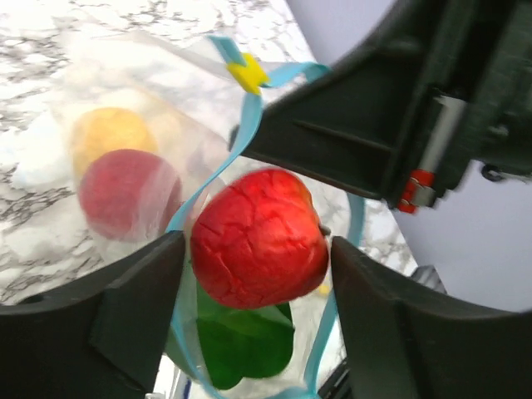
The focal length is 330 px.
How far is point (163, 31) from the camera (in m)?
0.49
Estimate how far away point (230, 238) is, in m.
0.13
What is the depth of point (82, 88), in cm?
38.8
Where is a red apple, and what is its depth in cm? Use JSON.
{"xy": [259, 253], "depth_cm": 12.8}
